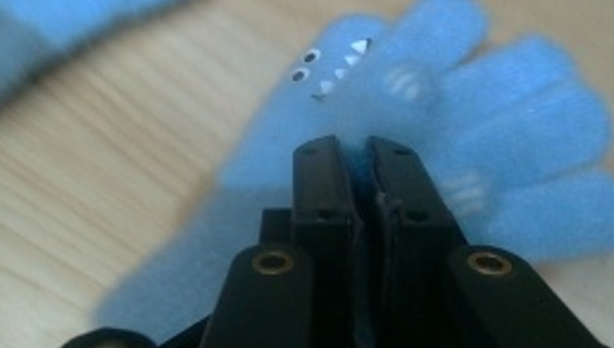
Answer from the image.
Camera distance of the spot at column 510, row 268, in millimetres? 70
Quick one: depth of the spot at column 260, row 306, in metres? 0.063
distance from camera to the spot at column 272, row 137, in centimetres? 13.4
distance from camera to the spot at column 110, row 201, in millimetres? 139
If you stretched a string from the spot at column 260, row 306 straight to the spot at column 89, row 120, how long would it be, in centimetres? 10.8
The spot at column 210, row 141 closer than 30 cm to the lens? yes
